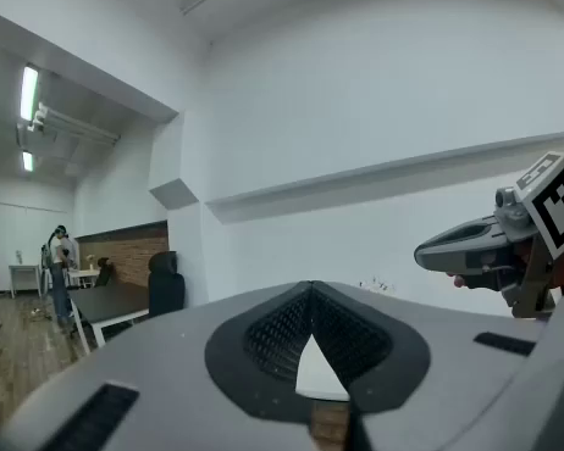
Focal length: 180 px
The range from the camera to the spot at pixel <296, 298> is 10 centimeters.
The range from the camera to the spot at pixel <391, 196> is 83 centimeters.
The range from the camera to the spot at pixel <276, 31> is 98 centimeters.
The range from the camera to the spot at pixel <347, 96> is 77 centimeters.
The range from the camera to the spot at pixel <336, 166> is 81 centimeters.
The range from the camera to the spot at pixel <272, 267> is 116 centimeters.
